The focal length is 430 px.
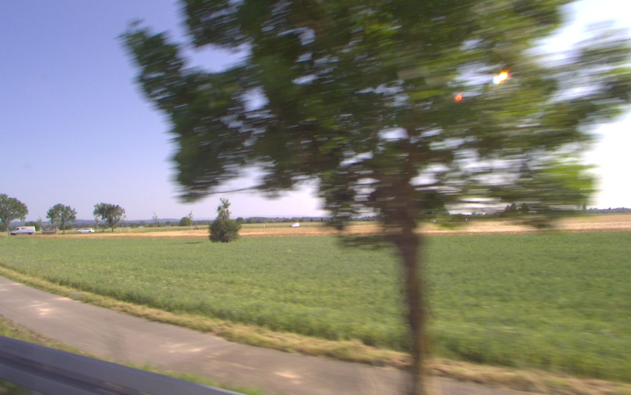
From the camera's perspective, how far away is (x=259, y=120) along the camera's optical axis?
513cm

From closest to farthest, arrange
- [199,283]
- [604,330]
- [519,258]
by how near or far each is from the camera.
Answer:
[604,330]
[199,283]
[519,258]

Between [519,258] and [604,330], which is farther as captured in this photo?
[519,258]

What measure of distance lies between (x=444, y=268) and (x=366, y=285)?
7.16 metres

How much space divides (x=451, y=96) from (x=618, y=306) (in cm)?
1463

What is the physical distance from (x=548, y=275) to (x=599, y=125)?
814 inches

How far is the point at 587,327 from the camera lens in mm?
11674

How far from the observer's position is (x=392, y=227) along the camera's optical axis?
4827 mm

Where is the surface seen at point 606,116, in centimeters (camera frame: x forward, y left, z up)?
(332, -212, 56)

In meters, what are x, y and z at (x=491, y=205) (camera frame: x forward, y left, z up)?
(4.28, -1.70, -0.08)

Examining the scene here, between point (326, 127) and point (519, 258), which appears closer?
point (326, 127)

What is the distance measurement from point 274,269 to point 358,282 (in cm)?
721

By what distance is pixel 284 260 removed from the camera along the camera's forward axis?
29.9 metres

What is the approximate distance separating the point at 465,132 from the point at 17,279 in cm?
3034

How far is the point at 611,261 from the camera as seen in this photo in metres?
26.8

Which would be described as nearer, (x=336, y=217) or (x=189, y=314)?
(x=336, y=217)

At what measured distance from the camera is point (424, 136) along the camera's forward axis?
17.6ft

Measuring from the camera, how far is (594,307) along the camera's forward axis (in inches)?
539

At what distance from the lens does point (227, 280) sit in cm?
2111

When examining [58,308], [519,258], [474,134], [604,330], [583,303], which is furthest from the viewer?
[519,258]

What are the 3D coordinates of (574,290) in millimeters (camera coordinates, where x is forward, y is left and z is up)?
(16562, -9750, -3386)

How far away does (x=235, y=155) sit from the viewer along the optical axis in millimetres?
3730

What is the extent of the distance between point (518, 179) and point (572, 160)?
2.01 meters
